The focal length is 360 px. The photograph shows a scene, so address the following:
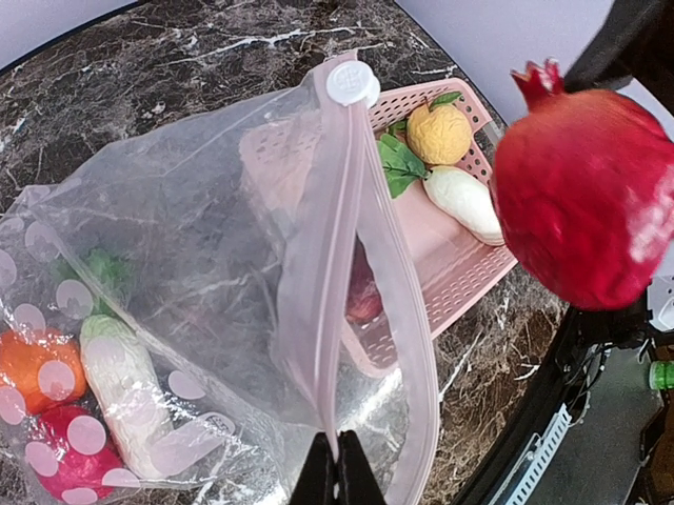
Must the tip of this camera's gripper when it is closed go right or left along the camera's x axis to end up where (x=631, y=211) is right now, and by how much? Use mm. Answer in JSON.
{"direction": "right", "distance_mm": 69}

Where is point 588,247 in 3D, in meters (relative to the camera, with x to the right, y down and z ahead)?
(0.065, -0.002, 0.074)

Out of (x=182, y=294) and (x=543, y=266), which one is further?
(x=182, y=294)

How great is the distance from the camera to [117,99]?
307mm

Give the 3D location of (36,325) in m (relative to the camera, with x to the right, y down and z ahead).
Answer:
(-0.209, 0.051, 0.197)

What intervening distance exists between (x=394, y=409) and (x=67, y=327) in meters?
0.293

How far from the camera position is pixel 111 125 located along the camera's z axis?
11.79 inches

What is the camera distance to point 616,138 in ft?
0.219

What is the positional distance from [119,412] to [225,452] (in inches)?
3.96

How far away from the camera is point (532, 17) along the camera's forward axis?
0.428 m

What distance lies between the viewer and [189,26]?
14.10 inches

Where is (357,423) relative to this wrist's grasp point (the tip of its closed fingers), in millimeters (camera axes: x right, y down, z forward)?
(25, 104, 220)

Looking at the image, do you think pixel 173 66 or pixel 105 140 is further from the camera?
pixel 173 66

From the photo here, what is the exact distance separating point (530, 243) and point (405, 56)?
491 mm

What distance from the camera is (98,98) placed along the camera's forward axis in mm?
299

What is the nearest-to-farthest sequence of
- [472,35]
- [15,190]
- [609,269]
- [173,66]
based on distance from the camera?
[609,269], [15,190], [173,66], [472,35]

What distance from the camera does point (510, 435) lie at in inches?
14.87

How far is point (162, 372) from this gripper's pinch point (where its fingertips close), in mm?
184

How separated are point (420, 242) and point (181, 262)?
248mm

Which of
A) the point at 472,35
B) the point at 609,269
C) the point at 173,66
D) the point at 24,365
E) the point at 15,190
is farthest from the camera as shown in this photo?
the point at 472,35

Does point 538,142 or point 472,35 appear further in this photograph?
point 472,35

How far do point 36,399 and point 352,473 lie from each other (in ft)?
0.737

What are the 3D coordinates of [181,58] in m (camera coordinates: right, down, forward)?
(-0.165, -0.221, 0.344)

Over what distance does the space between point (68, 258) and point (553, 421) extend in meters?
0.609

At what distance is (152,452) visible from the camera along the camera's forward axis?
19.8 cm

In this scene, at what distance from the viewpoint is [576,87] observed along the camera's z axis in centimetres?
8.6

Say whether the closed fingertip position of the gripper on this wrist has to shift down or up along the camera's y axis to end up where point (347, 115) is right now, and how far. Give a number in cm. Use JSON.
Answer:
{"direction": "up", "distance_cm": 9.6}
